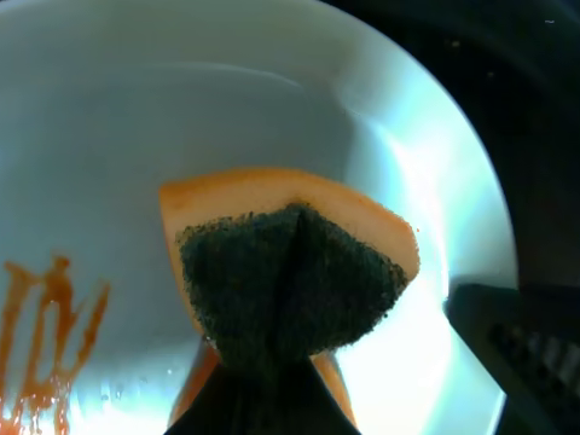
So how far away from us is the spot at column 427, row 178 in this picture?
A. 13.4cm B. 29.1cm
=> A.
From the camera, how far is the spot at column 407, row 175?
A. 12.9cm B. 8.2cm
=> A.
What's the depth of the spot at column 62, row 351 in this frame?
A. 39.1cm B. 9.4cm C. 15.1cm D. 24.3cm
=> B.
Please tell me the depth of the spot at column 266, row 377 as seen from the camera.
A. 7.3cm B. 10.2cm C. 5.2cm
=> A.
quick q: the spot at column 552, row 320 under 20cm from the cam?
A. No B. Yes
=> B.
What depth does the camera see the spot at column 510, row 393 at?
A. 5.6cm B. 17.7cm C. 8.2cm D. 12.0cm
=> D.
